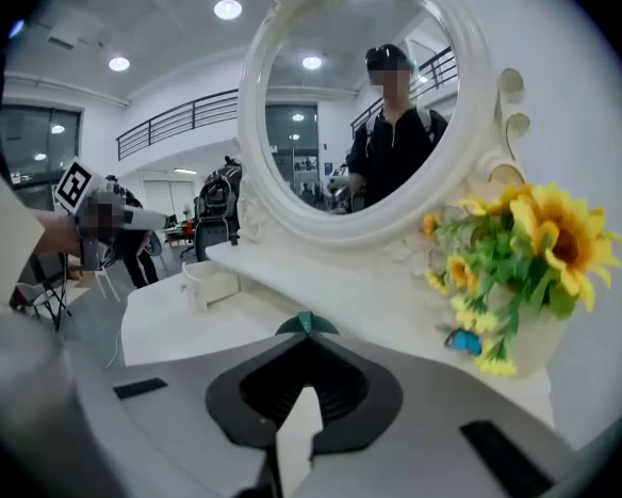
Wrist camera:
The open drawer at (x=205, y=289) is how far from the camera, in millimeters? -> 322 millimeters
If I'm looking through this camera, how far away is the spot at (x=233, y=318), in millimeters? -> 308 millimeters
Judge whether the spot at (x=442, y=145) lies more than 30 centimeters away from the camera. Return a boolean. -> False
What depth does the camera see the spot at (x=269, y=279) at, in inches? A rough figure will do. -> 11 inches
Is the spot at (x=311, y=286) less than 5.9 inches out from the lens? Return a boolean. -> False
